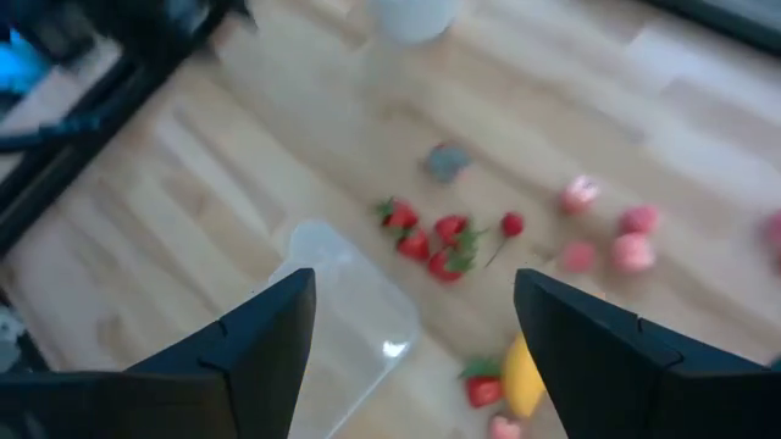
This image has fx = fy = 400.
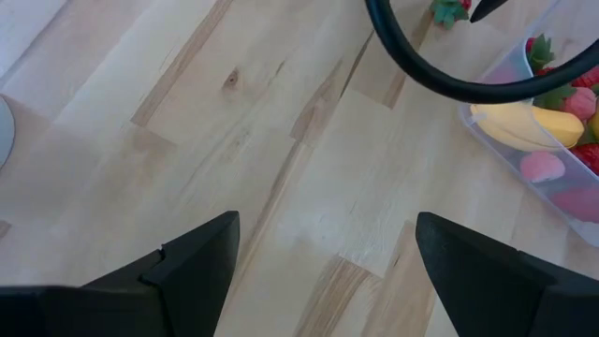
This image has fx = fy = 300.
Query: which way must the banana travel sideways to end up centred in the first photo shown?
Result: Left
